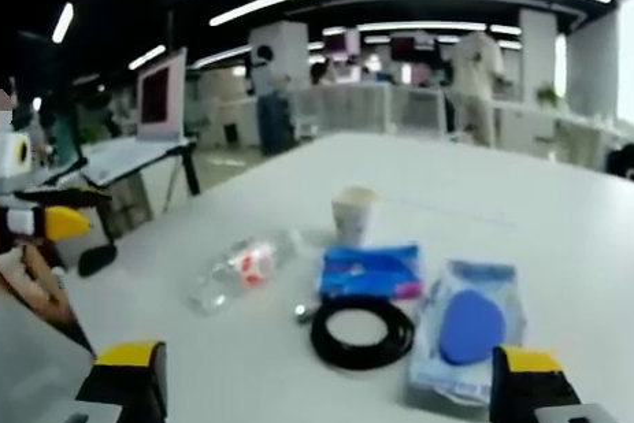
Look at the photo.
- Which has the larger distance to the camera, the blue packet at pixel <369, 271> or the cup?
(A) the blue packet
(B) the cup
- B
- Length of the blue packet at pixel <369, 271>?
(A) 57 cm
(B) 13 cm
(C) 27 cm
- B
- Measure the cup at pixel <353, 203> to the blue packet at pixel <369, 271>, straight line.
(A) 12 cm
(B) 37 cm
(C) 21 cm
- A
